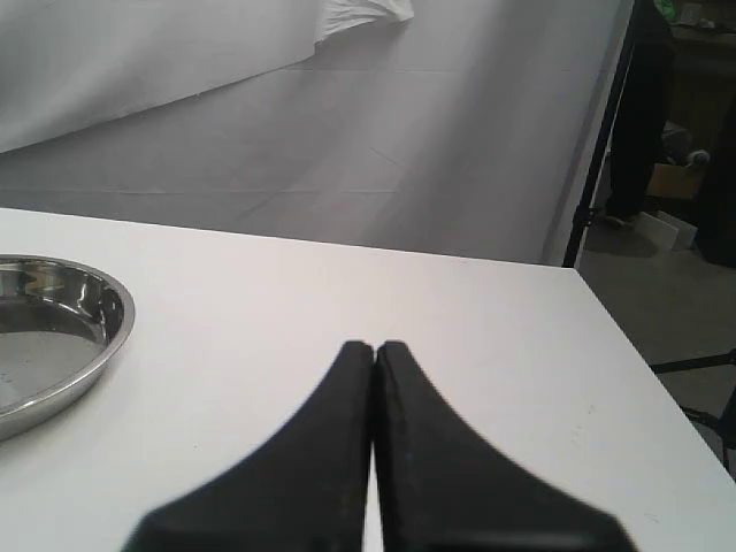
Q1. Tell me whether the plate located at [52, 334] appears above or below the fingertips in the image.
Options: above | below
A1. above

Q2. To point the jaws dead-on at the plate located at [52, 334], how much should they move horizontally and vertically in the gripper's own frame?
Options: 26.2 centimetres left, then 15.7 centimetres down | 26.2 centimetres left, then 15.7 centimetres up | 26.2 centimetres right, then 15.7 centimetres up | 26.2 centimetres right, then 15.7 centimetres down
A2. 26.2 centimetres left, then 15.7 centimetres down

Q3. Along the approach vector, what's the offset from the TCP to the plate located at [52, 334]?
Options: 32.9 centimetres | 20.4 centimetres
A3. 32.9 centimetres

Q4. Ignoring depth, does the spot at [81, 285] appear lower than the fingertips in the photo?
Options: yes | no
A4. no

